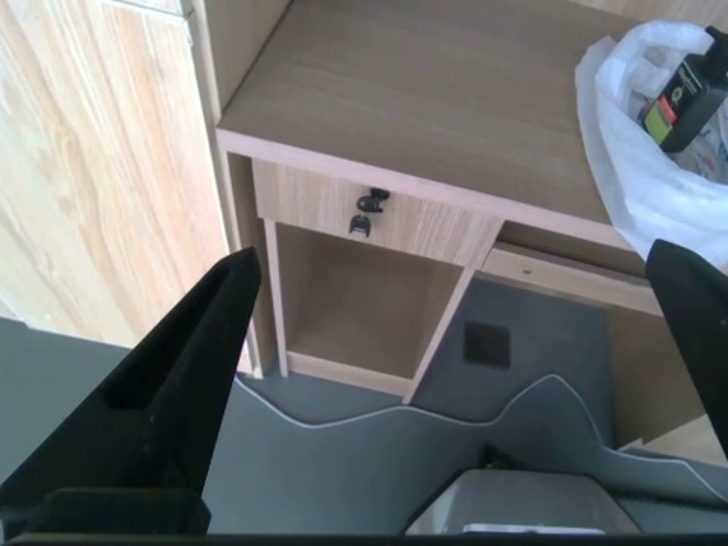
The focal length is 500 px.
Give me the range from the camera to the spot at [323, 357]. [m] Round it.
=> About 1.04m.
please estimate depth for the spot at [203, 65]
[m] Round it.
=> About 0.47m.
What's the depth of the spot at [680, 454] in this frame, in m? Round it.
=> About 0.99m.
Looking at this photo, what's the depth of the spot at [52, 69], in m? Round it.
=> About 0.51m.
If I'm looking through this camera, how far away is the spot at [20, 387], in m? Round it.
=> About 1.11m.
What depth would a depth sensor at the camera report for the spot at [727, 55], in m? Round it.
=> About 0.49m.
So how far away from us is the spot at [480, 458] in this picture, in m? Round it.
=> About 1.04m.
